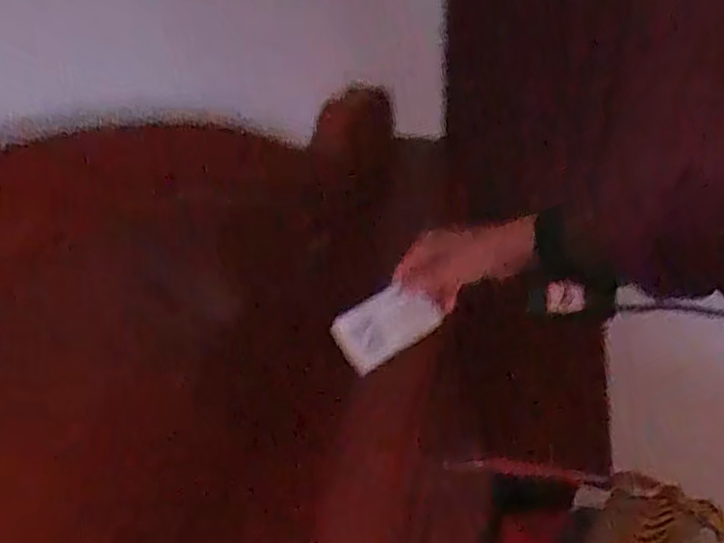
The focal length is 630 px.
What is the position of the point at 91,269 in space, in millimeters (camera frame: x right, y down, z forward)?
(-261, -2, 624)

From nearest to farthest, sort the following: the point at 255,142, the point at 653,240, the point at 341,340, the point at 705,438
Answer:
the point at 255,142, the point at 341,340, the point at 653,240, the point at 705,438

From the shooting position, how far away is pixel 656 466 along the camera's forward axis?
3.228 feet

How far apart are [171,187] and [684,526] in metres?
0.61

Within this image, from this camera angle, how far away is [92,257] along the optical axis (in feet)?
1.99

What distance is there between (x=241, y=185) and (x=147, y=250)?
0.13m

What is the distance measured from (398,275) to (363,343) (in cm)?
7.3

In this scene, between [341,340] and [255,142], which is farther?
[341,340]

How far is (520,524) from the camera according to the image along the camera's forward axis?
79.5 centimetres

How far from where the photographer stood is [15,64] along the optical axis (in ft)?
1.40

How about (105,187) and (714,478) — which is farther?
(714,478)

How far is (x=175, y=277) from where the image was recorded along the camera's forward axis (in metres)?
0.67

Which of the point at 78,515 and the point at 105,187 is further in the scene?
the point at 78,515

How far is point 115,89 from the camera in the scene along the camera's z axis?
0.43 meters

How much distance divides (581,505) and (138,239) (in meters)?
0.62

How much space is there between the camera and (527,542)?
783 mm

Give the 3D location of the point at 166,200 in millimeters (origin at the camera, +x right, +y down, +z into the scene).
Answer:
(-170, -62, 560)

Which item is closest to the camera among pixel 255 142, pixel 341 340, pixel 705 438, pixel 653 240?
pixel 255 142

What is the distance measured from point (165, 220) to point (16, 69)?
0.18m

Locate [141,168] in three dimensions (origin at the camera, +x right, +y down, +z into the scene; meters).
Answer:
(-0.178, -0.083, 0.518)

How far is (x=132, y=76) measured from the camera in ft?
1.33

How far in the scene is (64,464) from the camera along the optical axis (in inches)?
26.64

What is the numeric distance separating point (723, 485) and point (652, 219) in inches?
23.40
